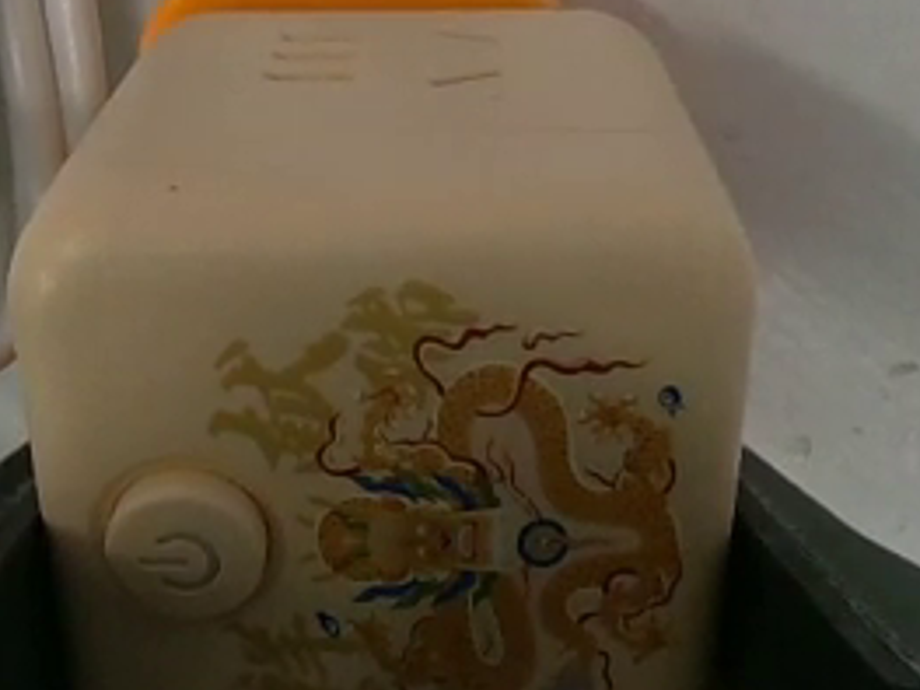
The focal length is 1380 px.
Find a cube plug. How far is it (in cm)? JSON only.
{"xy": [383, 366], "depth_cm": 10.5}
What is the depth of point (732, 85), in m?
0.17
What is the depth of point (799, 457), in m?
0.19
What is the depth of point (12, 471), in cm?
12.1
